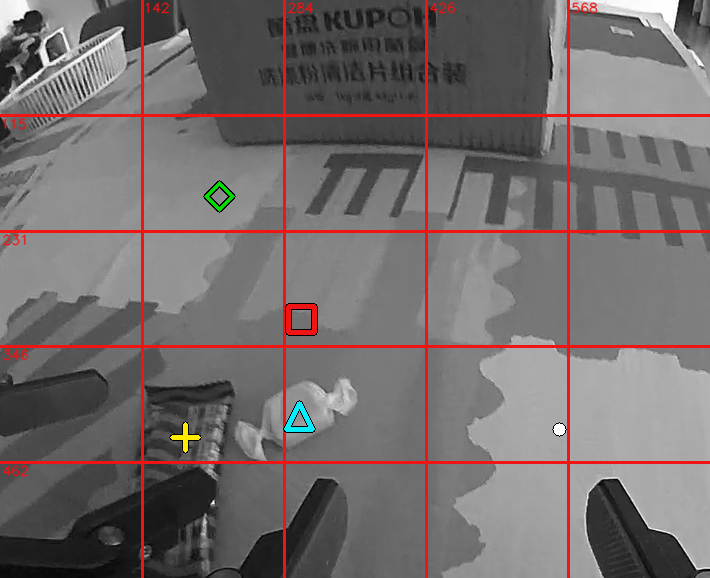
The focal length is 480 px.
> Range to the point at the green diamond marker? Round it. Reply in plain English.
It's about 0.30 m away.
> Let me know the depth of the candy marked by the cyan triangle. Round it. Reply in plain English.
0.17 m from the camera.
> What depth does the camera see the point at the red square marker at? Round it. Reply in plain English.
The point at the red square marker sits about 0.21 m away.
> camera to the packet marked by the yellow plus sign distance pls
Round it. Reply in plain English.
Close to 0.17 m.
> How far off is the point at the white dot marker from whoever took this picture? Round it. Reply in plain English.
Roughly 0.15 m from the viewpoint.
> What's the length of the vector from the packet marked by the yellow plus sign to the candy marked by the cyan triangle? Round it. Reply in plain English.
Approximately 0.05 m.
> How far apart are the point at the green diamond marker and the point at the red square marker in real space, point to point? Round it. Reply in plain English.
Just about 0.13 m.
